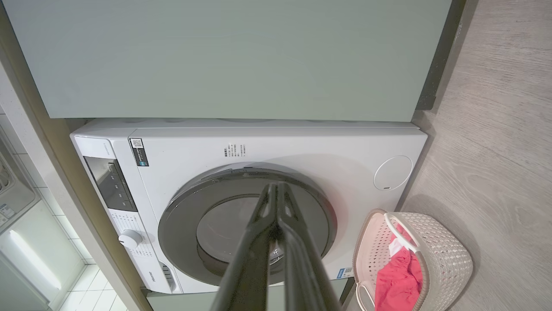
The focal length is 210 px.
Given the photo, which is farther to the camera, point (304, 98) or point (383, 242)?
point (383, 242)

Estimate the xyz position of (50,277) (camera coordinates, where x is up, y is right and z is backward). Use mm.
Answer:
(-607, -1317, -1140)

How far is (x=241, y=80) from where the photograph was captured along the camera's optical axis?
42.1cm

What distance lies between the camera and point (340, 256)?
0.76 meters

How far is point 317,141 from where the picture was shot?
49.9 centimetres

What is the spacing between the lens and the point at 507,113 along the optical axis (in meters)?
0.38

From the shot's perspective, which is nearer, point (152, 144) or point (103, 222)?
point (152, 144)

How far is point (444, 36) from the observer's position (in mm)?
434

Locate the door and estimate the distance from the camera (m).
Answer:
[221,227], 0.623 m

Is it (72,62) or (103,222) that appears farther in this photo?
(103,222)

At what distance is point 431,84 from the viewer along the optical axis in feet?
1.63

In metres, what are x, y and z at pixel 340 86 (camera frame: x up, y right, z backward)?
(0.188, 0.137, -0.452)

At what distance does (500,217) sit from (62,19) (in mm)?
882

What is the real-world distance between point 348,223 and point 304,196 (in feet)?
0.76

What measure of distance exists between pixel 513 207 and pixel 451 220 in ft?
0.47

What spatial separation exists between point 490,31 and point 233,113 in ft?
1.83

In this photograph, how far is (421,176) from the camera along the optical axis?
60.3cm

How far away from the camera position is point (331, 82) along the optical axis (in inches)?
17.56
